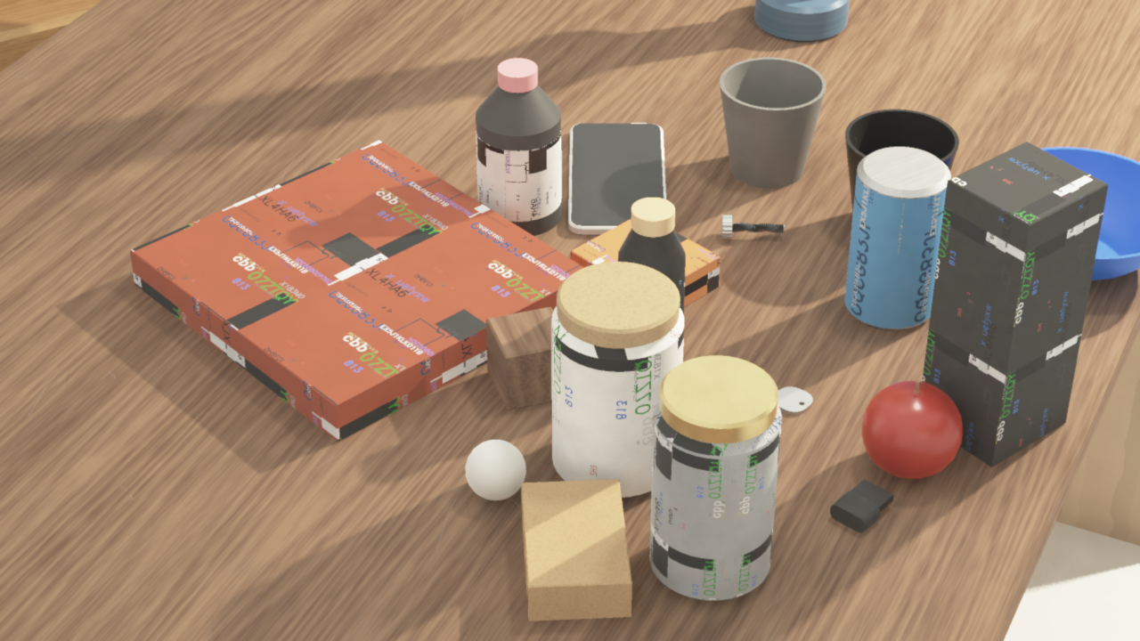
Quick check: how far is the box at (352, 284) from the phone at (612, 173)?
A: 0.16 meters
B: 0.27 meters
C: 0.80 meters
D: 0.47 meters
B

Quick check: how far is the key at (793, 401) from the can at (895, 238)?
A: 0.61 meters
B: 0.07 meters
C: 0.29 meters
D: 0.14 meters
D

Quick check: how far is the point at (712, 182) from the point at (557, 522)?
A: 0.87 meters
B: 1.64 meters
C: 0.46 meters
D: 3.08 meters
C

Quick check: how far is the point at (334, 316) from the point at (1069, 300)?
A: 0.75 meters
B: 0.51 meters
B

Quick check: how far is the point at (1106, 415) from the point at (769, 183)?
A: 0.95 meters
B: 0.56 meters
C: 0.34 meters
A

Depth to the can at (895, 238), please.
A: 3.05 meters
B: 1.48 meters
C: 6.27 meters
B

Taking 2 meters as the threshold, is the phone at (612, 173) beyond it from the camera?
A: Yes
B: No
B

